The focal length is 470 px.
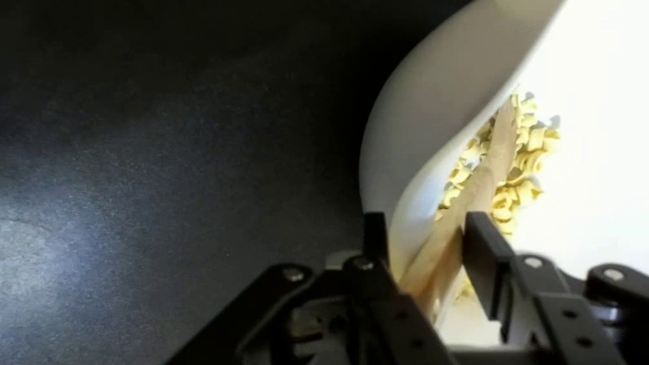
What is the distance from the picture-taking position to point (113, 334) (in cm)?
29.6

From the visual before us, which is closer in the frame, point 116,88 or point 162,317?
point 116,88

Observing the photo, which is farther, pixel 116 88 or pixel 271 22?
pixel 271 22

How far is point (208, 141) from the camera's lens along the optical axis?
0.291 m

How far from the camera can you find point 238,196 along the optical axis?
30.8 centimetres

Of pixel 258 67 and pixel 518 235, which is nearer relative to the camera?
pixel 258 67

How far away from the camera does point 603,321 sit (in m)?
0.113

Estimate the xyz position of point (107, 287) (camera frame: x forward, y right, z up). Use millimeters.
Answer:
(287, -130, -63)

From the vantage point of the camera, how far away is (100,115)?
0.862 feet

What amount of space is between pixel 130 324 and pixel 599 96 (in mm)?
357

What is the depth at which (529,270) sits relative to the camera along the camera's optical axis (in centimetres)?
12.5

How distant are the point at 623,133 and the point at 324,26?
22.8 cm

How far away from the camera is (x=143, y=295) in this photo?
0.297m

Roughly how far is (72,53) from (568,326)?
0.256m

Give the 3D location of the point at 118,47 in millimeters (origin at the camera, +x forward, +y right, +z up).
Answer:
(258, -109, 71)

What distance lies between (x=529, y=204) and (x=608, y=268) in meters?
0.264

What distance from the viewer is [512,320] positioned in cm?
12.8

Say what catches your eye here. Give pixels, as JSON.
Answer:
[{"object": "white mixing bowl", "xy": [417, 116]}]
